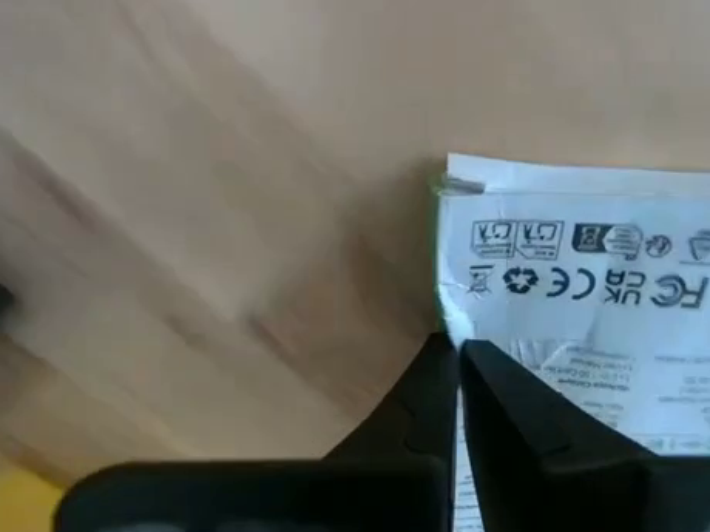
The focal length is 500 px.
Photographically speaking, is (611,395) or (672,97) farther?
(611,395)

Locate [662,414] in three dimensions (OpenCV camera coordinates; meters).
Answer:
(0.077, 0.037, 0.117)

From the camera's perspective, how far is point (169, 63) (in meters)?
0.100

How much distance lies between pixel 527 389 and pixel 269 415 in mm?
80

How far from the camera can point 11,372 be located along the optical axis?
0.138 m

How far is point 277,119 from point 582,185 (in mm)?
63

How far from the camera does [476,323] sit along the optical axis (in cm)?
11.2

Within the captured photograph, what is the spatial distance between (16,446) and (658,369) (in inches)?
6.75

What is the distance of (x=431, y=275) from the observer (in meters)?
0.112

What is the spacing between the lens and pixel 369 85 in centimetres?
9.7

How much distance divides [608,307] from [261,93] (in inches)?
3.42

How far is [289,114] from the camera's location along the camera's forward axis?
0.332ft

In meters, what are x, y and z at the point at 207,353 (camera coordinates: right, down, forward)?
(-0.036, 0.022, 0.129)

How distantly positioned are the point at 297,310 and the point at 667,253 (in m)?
0.084

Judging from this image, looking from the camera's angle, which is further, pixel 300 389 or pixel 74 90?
pixel 300 389

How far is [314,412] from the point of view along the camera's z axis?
13.3 centimetres

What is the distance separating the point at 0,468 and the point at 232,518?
153 millimetres

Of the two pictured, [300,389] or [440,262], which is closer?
[440,262]

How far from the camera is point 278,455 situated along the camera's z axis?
141mm

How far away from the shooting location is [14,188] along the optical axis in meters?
0.115

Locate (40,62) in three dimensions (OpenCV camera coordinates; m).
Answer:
(-0.059, -0.039, 0.103)
